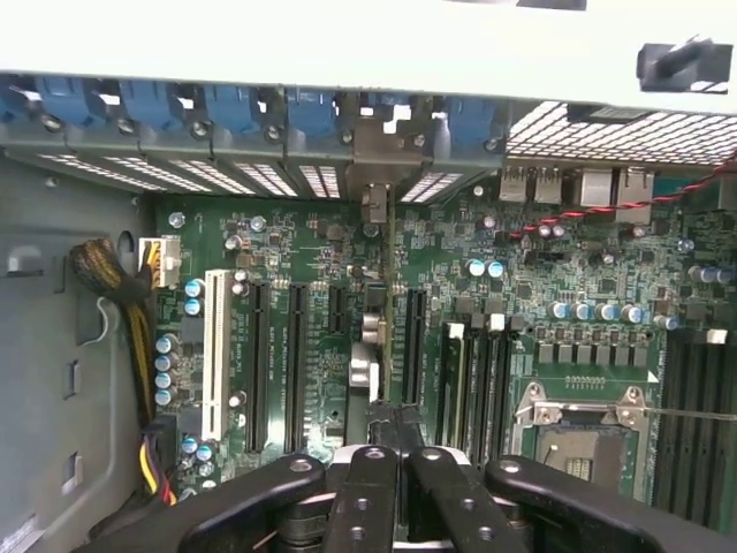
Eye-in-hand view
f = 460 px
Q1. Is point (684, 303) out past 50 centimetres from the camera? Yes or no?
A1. no

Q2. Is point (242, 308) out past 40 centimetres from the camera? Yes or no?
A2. no

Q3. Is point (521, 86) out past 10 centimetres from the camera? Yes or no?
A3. no

